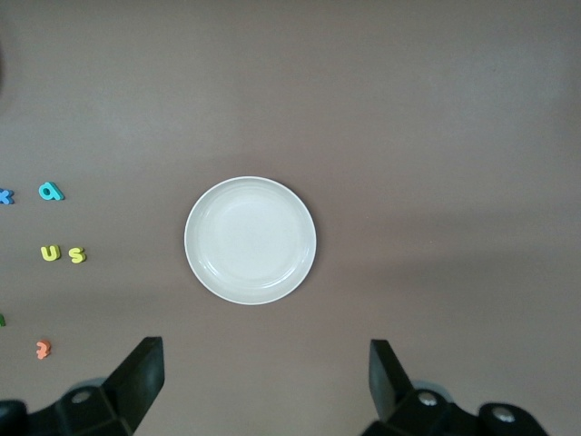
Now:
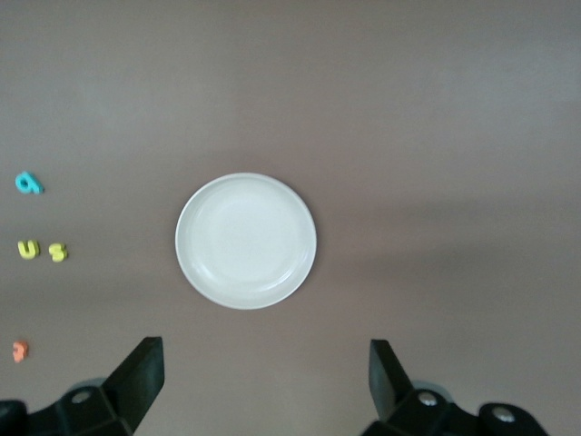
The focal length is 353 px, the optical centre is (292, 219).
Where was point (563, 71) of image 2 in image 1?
[545, 70]
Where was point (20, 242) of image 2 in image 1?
[43, 247]
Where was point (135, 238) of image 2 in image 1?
[147, 240]
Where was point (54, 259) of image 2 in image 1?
[74, 261]
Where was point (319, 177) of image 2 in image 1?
[317, 178]
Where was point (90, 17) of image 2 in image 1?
[104, 39]
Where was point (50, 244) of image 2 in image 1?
[70, 248]
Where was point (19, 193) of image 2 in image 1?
[42, 201]
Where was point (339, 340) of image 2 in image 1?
[342, 334]
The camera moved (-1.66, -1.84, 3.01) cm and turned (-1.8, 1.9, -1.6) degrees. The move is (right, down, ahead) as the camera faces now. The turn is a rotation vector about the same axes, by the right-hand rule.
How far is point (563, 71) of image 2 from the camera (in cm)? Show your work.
In image 1: (545, 70)
Lens distortion: small
With the camera's turn undone = (545, 70) rotated by (1.8, -1.9, 1.6) degrees = (535, 67)
Disparity in x = 535 - 563 = -28 px
Pixels from centre = 535 - 292 = 243 px
Depth = (focal length × move right - pixels from centre × move ahead) / disparity = (353 × (-1.66) - 243 × 3.01) / (-28) = (-585.98 - 731.43) / (-28) = -1317.41 / (-28) = 47.1 cm
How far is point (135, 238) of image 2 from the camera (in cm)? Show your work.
In image 1: (147, 240)
Lens distortion: small
With the camera's turn undone = (147, 240) rotated by (1.8, -1.9, 1.6) degrees = (133, 225)
Disparity in y = 225 - 238 = -13 px
Pixels from centre = 225 - 219 = 6 px
Depth = (focal length × move down - pixels from centre × move ahead) / disparity = (353 × (-1.84) - 6 × 3.01) / (-13) = (-649.52 - 18.06) / (-13) = -667.58 / (-13) = 51.4 cm
